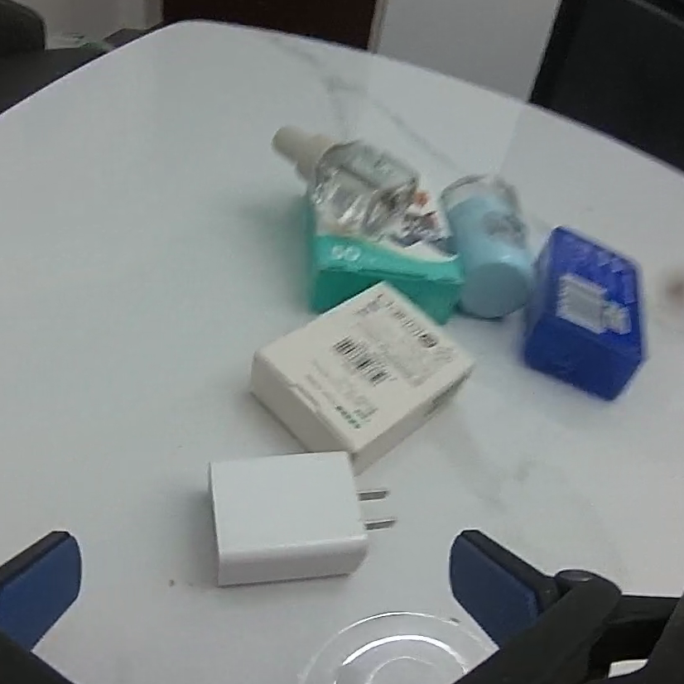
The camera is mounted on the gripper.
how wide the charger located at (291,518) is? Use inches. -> Probably around 1.9 in.
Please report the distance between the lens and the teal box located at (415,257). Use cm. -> It's roughly 28.3 cm from the lens.
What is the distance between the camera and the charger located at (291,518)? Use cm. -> About 20.2 cm from the camera.
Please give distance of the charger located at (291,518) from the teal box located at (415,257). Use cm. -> Approximately 14.8 cm.
